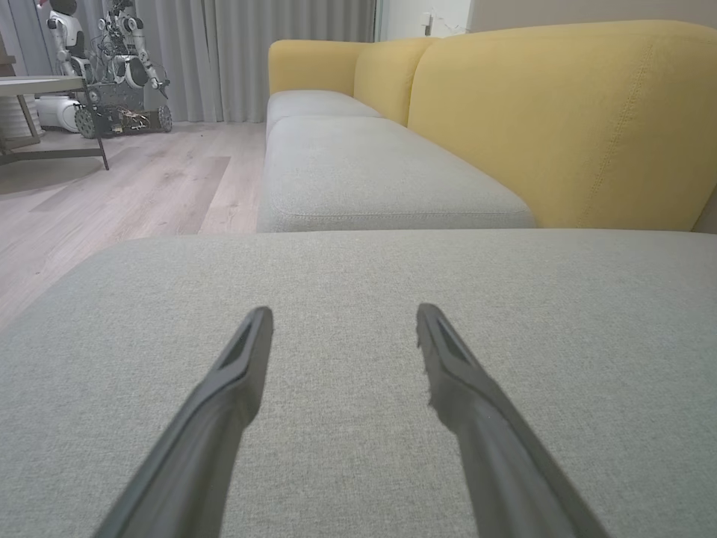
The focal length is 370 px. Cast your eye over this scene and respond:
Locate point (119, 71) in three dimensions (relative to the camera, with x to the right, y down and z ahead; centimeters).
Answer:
(-187.2, -155.2, 277.4)

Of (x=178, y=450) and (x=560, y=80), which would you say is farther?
(x=560, y=80)

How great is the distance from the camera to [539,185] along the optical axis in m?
0.81

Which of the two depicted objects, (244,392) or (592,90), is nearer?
(244,392)

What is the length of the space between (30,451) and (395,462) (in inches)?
8.96

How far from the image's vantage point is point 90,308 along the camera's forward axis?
0.33 meters

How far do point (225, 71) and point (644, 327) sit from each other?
383.5 centimetres

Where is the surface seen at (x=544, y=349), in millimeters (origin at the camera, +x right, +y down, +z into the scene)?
(153, 66, 303)

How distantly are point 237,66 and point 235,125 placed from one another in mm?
537

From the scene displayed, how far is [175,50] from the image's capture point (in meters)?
3.16

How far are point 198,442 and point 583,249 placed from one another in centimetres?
52.4

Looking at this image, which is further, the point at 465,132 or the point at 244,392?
the point at 465,132

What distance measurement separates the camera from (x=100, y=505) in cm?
18.4

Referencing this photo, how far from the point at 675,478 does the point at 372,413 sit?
0.633 feet

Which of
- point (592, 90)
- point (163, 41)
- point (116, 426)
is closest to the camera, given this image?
point (116, 426)

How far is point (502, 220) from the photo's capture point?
74.0cm

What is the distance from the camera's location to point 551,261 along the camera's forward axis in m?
0.44

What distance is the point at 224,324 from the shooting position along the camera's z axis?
1.023 feet

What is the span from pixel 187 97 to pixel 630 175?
3.68 m

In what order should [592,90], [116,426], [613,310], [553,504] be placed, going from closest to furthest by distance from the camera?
1. [553,504]
2. [116,426]
3. [613,310]
4. [592,90]

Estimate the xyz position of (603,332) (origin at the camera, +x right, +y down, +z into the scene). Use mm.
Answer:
(216, 56, 324)

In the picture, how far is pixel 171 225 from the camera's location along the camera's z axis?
1.38 meters

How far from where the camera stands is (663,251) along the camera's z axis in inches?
19.56
